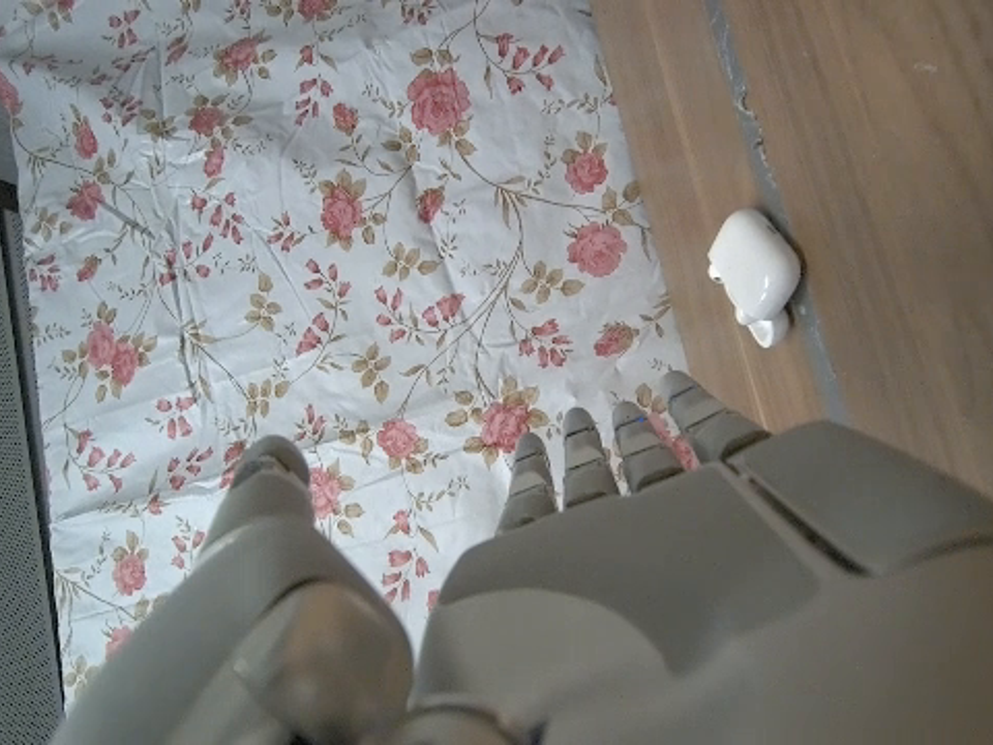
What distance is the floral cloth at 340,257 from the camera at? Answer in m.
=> roughly 0.587m
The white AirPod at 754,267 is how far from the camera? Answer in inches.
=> roughly 9.2in
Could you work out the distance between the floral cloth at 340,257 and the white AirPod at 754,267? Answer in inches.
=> roughly 19.9in
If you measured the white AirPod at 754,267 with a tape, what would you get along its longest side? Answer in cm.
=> roughly 5.3cm
